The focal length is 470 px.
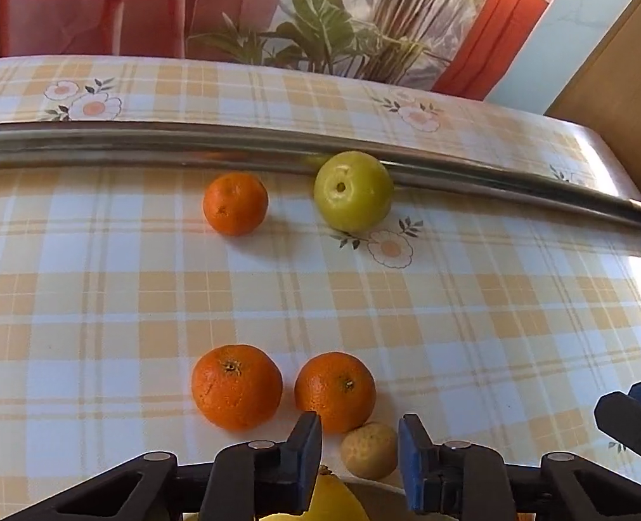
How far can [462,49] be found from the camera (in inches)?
26.32

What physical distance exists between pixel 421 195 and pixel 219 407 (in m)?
0.219

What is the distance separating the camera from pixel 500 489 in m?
0.076

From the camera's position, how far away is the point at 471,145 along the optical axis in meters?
0.403

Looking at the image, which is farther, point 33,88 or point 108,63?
point 108,63

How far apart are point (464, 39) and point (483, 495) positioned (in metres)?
0.719

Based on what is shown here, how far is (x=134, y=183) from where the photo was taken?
0.882ft

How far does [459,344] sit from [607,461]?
132 mm

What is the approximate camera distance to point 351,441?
0.199 m

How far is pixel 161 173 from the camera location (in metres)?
0.279

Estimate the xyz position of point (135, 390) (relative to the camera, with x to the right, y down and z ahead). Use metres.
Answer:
(-0.086, 0.057, 0.200)

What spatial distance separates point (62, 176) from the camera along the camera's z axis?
25.6 centimetres

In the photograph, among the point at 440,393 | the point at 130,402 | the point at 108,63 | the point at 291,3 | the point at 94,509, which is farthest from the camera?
the point at 291,3

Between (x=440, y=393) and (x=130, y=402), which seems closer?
(x=130, y=402)

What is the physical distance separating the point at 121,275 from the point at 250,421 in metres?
0.105

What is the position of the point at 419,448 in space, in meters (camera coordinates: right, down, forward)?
(0.023, 0.045, 0.106)

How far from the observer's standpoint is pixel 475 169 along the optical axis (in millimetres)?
334

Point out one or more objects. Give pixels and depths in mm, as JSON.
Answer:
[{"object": "metal telescopic pole", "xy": [238, 149], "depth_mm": 279}, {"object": "small orange", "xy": [235, 204], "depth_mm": 248}, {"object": "checked tablecloth", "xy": [48, 295], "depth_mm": 213}, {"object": "green fruit", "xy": [354, 190], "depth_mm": 266}]
